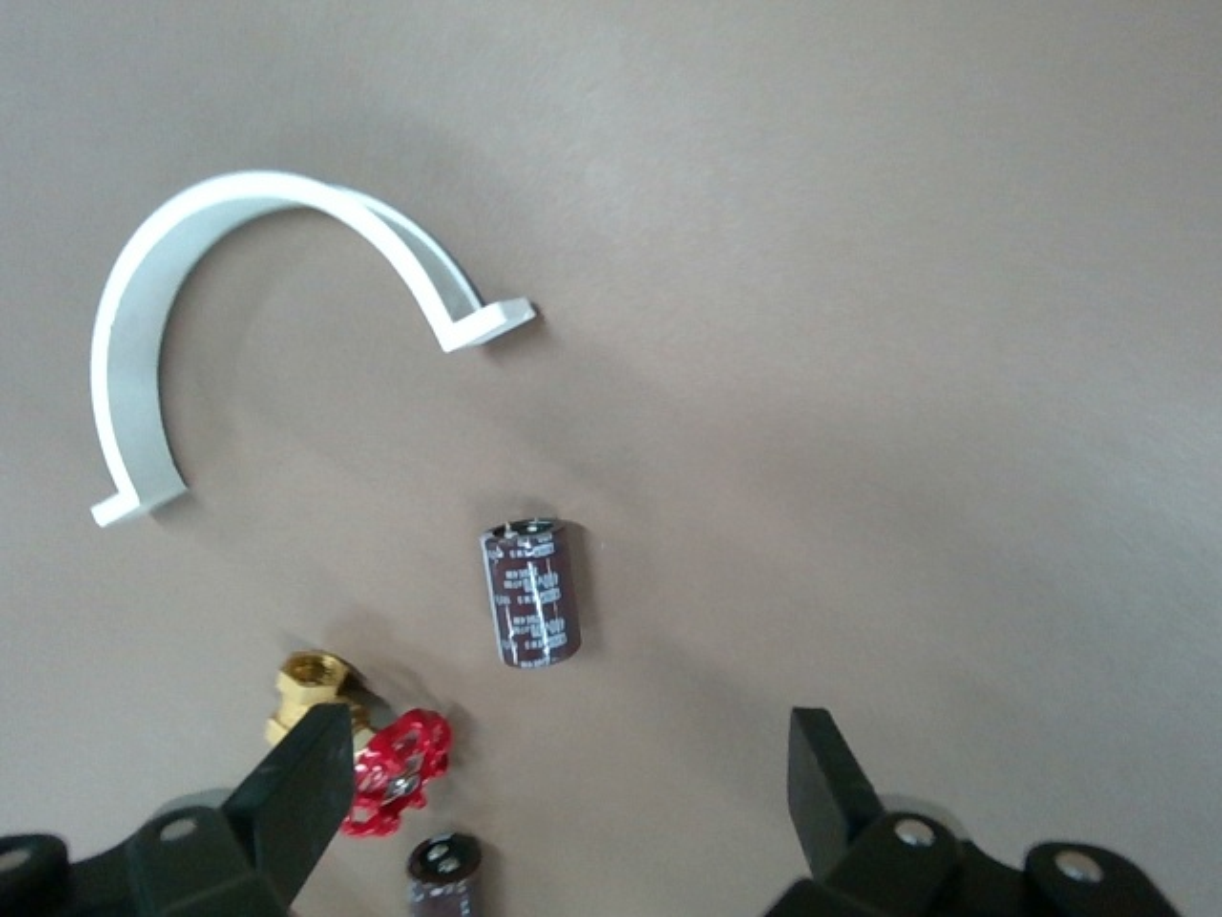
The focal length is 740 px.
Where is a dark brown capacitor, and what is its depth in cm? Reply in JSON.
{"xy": [527, 568], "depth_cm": 25.1}
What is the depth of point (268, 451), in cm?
29.8
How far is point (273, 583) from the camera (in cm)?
31.0
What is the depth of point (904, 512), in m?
0.242
